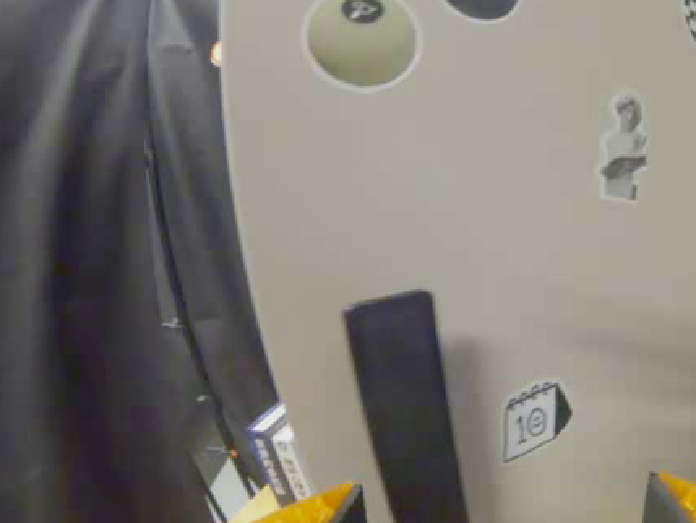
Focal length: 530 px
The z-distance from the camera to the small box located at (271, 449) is 30.8 in.
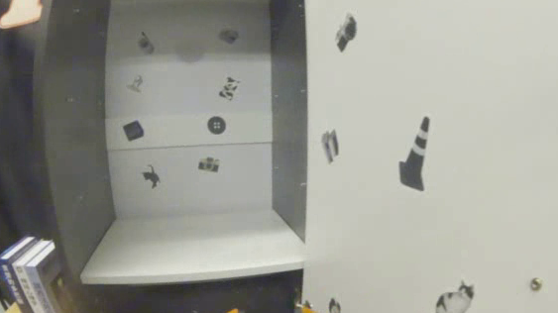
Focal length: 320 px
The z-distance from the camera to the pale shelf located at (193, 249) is 19.2 in.
